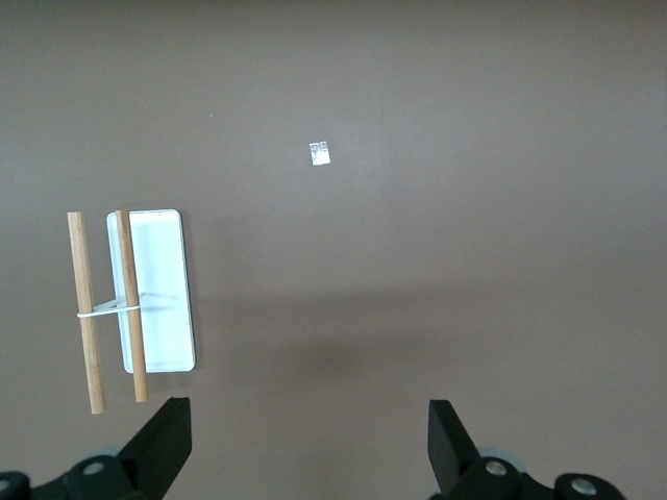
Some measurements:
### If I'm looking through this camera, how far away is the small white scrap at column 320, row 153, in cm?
57.0

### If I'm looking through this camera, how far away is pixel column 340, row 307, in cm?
59.3

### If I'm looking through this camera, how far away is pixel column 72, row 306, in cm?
60.4

